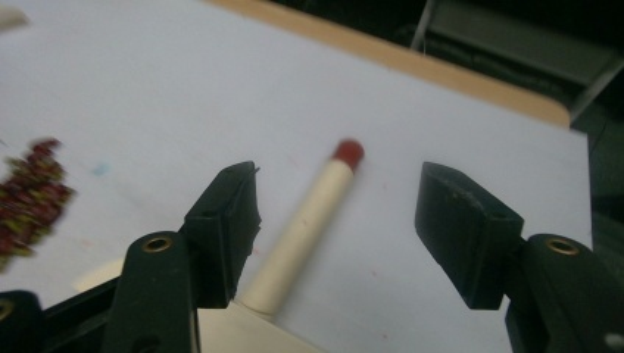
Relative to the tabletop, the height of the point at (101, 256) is 0 millimetres.
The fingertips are 92 millimetres off the tabletop.
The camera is 181 millimetres above the tabletop.
